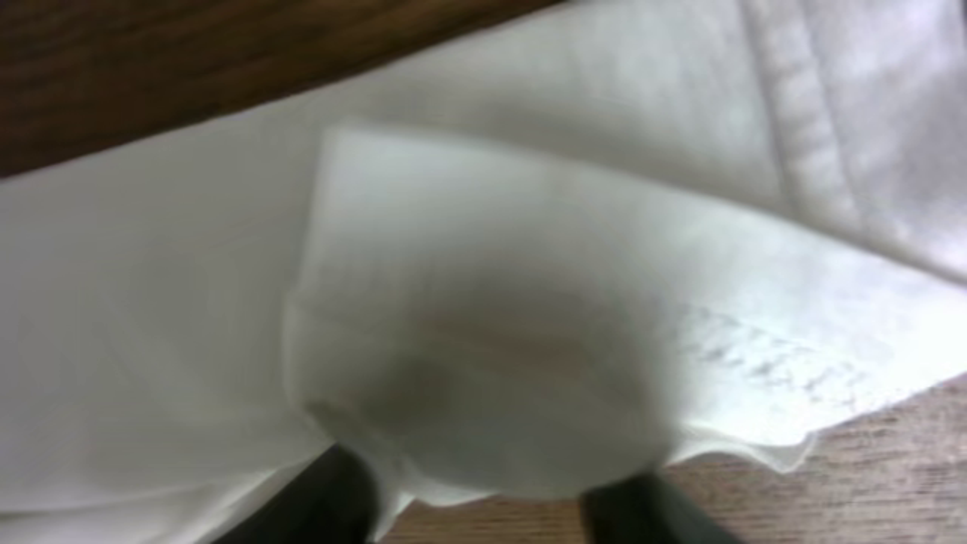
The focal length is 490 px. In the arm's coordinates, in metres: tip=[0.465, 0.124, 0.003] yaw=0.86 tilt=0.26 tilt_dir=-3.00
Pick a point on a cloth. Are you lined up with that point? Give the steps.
Cloth: at (777, 106)
Spot straight below the gripper: (486, 426)
Error right in the image ≈ 0.047 m
Error up in the image ≈ 0.064 m
Image right, in the arm's axes = (cos(yaw), sin(yaw)) = (cos(0.86), sin(0.86)) = (0.652, 0.758)
Image up, in the arm's axes = (-sin(yaw), cos(yaw)) = (-0.758, 0.652)
Move = error right · image right + error up · image up = 0.047 · (0.652, 0.758) + 0.064 · (-0.758, 0.652) = (-0.018, 0.077) m
Goal = tip + move = (0.465, 0.124) + (-0.018, 0.077) = (0.447, 0.201) m
Length of the move = √((-0.018)² + 0.077²) = 0.079 m
Lined up (within 0.02 m)? 0.079 ≥ 0.02, so no
